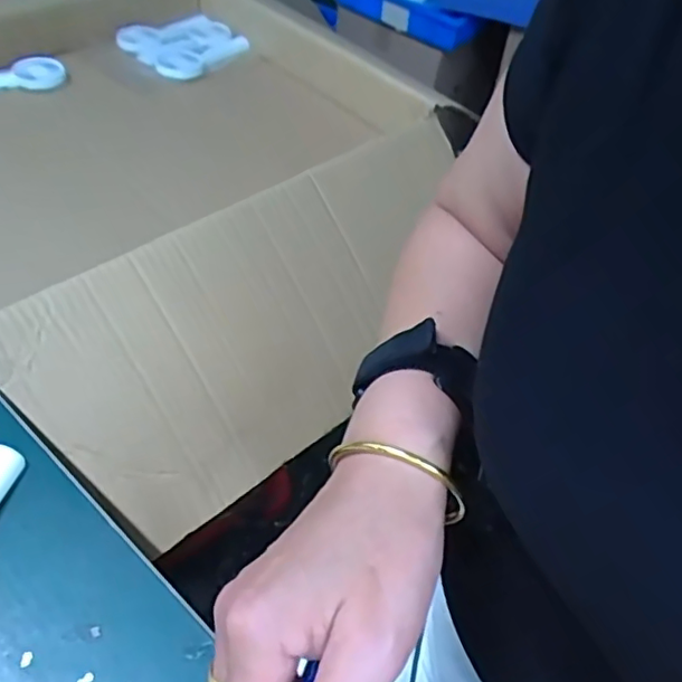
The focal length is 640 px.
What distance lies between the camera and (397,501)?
244 mm

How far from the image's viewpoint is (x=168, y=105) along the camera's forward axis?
79.1cm

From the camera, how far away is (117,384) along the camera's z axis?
1.538ft

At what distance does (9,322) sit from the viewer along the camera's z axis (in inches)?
17.07

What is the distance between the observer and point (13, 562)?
0.318 meters

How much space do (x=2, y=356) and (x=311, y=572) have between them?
30.7 cm

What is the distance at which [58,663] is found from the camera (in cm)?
29.0

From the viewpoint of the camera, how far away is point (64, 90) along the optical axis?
72.3 cm

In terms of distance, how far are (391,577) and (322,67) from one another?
2.518 feet

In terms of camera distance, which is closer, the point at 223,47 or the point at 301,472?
the point at 301,472

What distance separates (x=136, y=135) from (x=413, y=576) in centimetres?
73.5

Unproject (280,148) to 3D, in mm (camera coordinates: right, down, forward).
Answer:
(-86, -272, 911)

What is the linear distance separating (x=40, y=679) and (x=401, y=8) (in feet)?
5.477

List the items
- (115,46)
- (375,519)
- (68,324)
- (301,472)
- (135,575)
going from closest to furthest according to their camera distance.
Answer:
(375,519) < (135,575) < (68,324) < (301,472) < (115,46)

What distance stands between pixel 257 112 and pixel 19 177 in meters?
0.311

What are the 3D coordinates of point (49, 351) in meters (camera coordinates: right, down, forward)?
(-0.204, 0.008, 0.443)

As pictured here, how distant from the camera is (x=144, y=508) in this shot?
1.533ft

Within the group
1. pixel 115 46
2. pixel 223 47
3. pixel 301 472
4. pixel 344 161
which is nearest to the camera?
pixel 301 472

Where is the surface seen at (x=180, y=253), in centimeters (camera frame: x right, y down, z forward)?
(-13.0, -7.1, 51.8)

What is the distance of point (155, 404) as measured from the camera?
0.482 meters

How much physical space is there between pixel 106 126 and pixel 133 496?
0.505 meters

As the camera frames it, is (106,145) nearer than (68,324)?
No

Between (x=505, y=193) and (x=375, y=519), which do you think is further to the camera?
(x=505, y=193)
